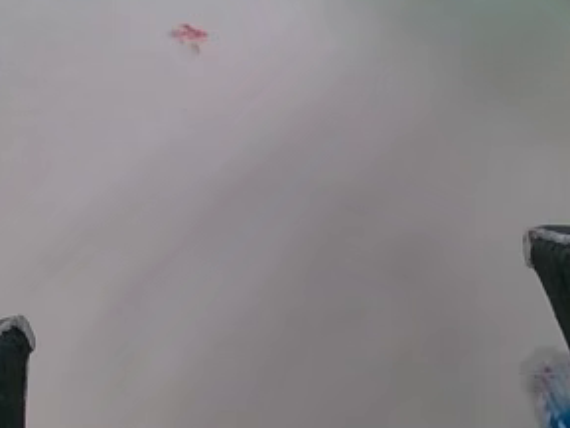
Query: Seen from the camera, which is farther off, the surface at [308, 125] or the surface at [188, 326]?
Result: The surface at [308, 125], I'd say.
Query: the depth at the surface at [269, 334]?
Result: It's roughly 191 millimeters from the lens.
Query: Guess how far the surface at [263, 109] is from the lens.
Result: I'd estimate 227 millimeters.
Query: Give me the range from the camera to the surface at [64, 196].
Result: It's about 211 millimeters away.
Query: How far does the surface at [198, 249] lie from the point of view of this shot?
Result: 204 millimeters.
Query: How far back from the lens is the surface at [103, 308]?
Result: The depth is 193 millimeters.
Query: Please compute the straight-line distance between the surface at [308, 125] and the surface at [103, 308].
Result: The distance is about 78 millimeters.
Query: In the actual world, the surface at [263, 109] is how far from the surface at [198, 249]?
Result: ~48 millimeters
